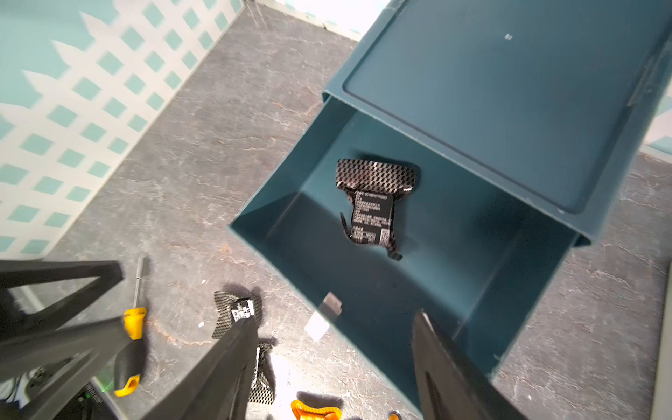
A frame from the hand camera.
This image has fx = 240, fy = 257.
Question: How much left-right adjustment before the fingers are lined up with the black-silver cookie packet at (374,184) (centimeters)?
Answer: right 3.7 cm

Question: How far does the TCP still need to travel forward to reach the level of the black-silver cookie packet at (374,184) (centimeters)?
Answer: 13.2 cm

